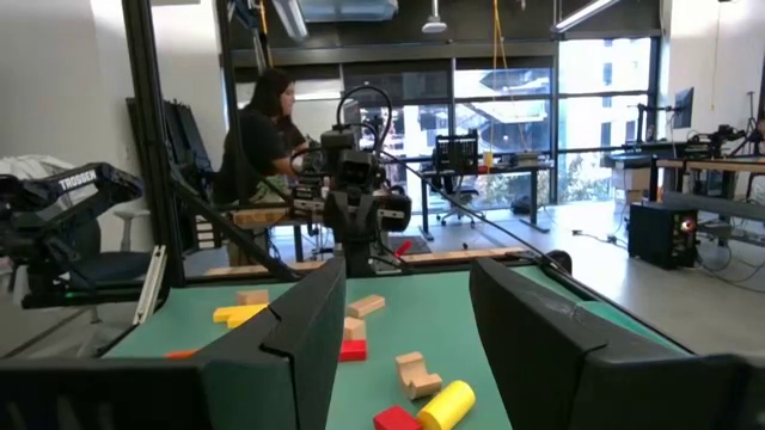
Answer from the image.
Work out how the tool tip must move in its own frame to touch the red block at (354, 346). In cm, please. Digits only. Use signs: + is right and down and forward.
Answer:
[-4.5, 28.2, 31.6]
In the wrist camera image, what side-to-side and up-down translation aligns the tool tip with the yellow bar at (450, 405)? In cm, please. Digits only. Positive means right and down.
Answer:
[5.4, 24.0]
8.2 centimetres forward along the gripper axis — would that still leave it short of the yellow bar at (450, 405)? True or false?
Answer:
true
